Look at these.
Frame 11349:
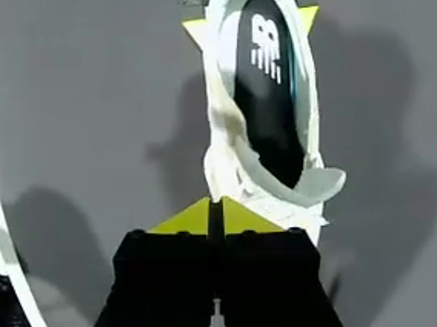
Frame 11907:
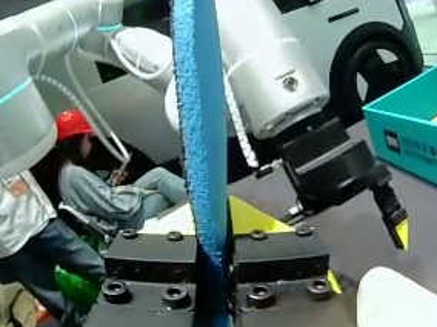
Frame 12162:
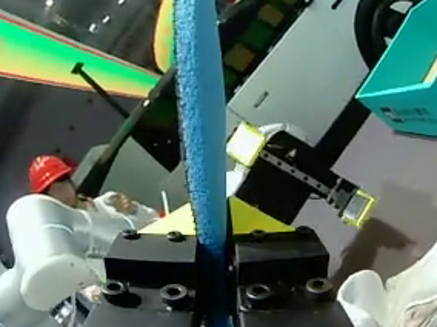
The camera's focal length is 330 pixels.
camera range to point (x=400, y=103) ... 52.0 centimeters.
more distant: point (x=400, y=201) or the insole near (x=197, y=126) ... Point (x=400, y=201).
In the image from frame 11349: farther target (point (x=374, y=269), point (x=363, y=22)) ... Point (x=374, y=269).
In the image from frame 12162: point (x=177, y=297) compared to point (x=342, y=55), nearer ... Point (x=177, y=297).
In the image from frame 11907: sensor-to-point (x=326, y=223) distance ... 64.0 centimeters.
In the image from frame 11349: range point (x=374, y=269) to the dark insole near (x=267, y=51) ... 28.9 centimeters.
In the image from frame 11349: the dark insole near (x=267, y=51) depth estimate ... 27.0 centimeters.
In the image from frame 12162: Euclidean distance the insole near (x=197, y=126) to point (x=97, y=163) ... 321.6 centimeters.
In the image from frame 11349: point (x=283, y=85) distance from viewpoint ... 27.7 centimeters.
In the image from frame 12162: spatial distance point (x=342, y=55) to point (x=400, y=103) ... 225.9 centimeters.
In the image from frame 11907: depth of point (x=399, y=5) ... 256.0 centimeters.
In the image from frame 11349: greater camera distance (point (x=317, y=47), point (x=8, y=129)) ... Point (x=8, y=129).
